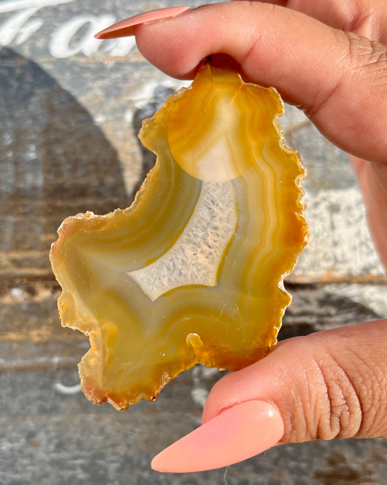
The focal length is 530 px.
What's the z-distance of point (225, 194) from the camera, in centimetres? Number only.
10.6
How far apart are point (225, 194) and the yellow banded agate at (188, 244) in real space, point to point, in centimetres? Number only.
1.3
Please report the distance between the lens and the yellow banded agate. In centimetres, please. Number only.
10.8
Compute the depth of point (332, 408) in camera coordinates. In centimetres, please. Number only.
10.7
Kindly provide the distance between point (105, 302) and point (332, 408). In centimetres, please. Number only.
5.1
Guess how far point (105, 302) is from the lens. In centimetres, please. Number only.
10.9
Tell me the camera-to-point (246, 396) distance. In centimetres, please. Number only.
10.3
